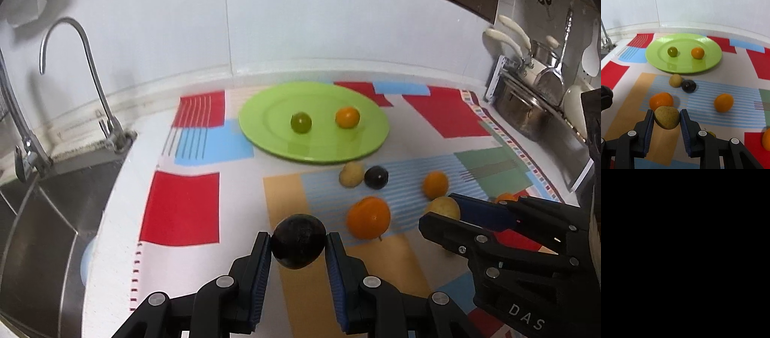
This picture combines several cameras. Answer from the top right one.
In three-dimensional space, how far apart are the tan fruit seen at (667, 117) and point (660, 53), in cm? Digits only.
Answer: 24.4
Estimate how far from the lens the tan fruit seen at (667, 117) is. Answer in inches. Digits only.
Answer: 4.1
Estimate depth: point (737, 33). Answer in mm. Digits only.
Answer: 346
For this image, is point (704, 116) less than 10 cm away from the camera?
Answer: no
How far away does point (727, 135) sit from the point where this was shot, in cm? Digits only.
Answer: 15.9
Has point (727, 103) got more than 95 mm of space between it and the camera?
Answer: yes
